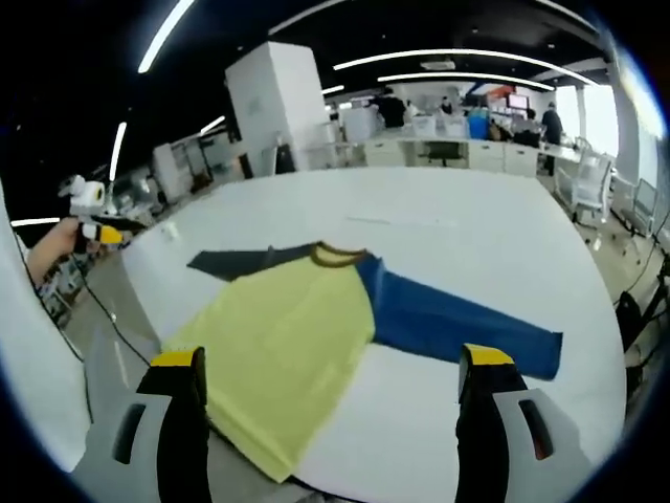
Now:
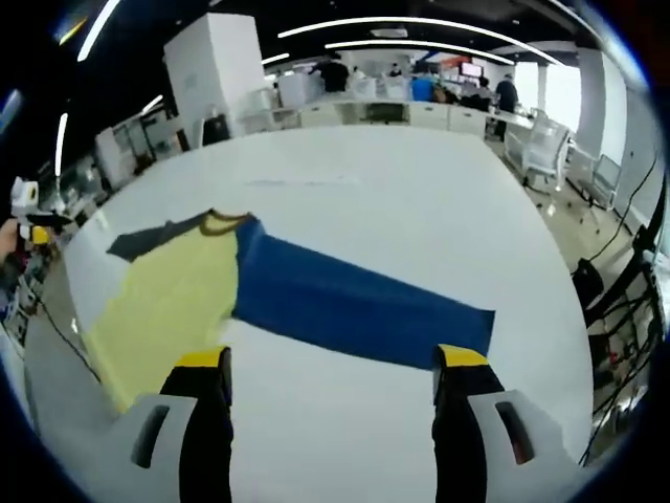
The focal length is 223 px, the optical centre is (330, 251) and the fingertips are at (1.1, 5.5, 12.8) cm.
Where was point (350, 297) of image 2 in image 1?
[465, 323]
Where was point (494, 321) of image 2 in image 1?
[562, 341]
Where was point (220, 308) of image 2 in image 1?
[360, 334]
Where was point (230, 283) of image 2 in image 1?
[365, 313]
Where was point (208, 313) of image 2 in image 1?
[348, 338]
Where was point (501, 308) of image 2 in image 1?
[566, 330]
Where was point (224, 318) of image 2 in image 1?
[366, 342]
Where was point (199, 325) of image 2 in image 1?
[338, 348]
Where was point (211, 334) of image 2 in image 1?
[354, 356]
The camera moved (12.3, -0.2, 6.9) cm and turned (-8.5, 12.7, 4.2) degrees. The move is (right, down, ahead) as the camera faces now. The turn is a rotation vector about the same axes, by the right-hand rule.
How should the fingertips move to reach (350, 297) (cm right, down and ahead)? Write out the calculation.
Match in image 1: (465, 323)
Lens distortion: too large to triangulate
Depth by eye: about 26.1 cm
Right of the camera = (x - centre x) * depth / focal length = (350 - 330) * 26.1 / 223 = 2.3 cm
Down from the camera = (y - centre y) * depth / focal length = (297 - 251) * 26.1 / 223 = 5.4 cm
From the fingertips = (right, down, depth) - fingertips = (2.3, 5.4, 26.1) - (1.1, 5.5, 12.8) = (1.2, -0.1, 13.3) cm
If I closed now, would that point be between the fingertips? no
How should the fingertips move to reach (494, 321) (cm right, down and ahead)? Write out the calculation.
Match in image 1: (562, 341)
Lens distortion: too large to triangulate
Depth by eye: about 20.2 cm
Right of the camera: about 19.4 cm
Down from the camera: about 8.2 cm
From the fingertips = (right, down, depth) - fingertips = (19.4, 8.2, 20.2) - (1.1, 5.5, 12.8) = (18.3, 2.7, 7.4) cm
If I closed now, would that point be between the fingertips? no
